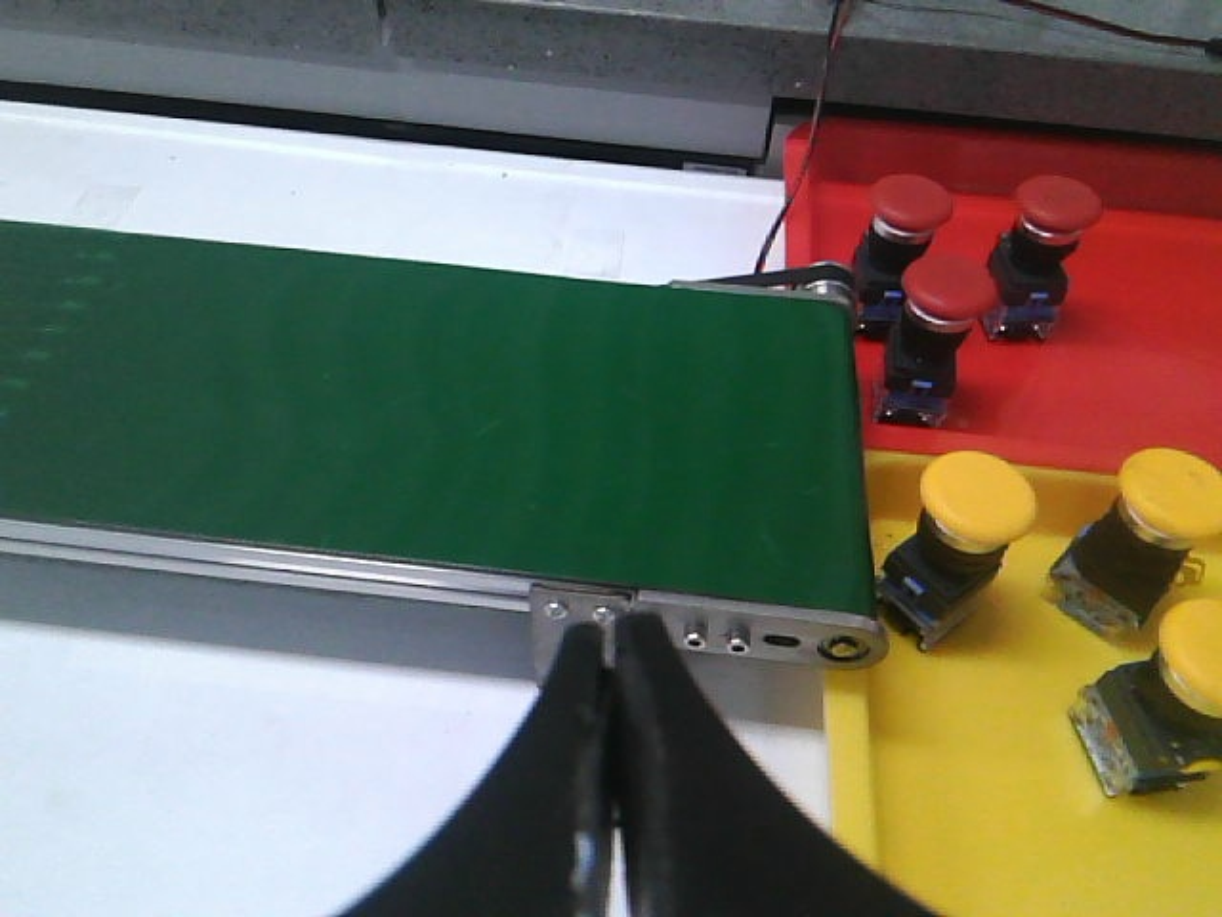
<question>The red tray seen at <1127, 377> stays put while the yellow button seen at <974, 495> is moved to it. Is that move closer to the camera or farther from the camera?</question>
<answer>farther</answer>
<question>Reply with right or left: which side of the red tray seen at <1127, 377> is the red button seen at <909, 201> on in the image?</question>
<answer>left</answer>
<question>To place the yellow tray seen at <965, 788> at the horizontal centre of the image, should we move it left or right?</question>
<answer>left</answer>
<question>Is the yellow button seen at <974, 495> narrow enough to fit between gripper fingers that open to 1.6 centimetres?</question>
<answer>no</answer>
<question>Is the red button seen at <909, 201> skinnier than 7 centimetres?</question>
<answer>yes</answer>
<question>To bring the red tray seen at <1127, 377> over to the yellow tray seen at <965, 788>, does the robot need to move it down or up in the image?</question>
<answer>down</answer>
